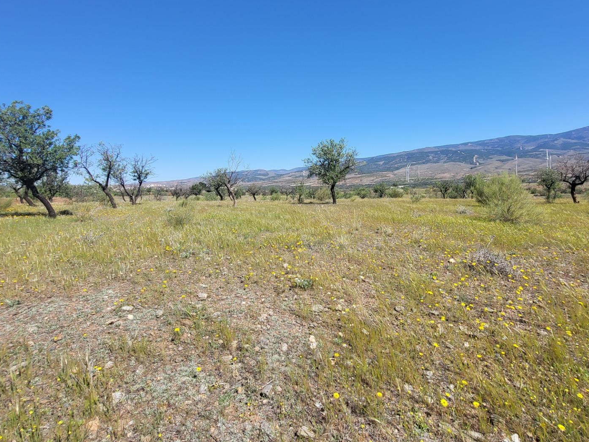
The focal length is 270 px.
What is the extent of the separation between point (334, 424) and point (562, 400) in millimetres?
2509

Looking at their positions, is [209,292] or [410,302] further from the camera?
[209,292]

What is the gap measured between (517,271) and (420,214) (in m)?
10.9

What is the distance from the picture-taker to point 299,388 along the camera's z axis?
3488mm

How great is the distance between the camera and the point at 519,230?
10482mm

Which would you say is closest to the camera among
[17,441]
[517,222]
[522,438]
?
[522,438]

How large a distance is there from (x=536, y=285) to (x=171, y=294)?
26.1 ft

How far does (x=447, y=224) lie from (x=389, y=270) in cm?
731

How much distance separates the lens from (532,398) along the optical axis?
112 inches

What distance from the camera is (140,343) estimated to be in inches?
178

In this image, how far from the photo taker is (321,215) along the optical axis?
1748 cm

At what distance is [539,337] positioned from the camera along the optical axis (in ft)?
12.3

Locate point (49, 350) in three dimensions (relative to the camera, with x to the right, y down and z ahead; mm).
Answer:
(-3398, 1791, 4582)

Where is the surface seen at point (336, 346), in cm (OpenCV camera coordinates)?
(70, 187, 418)

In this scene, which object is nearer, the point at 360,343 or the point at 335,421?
the point at 335,421

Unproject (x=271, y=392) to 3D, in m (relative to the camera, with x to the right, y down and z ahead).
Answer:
(-0.20, 1.99, 3.45)

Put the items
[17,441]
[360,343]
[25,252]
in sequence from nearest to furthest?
[17,441]
[360,343]
[25,252]

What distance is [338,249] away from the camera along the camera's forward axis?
29.1 feet

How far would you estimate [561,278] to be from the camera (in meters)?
5.51

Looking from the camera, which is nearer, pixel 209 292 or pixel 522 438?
pixel 522 438

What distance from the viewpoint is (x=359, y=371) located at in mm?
3574

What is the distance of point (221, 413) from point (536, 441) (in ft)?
10.4

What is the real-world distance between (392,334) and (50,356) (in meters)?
4.85
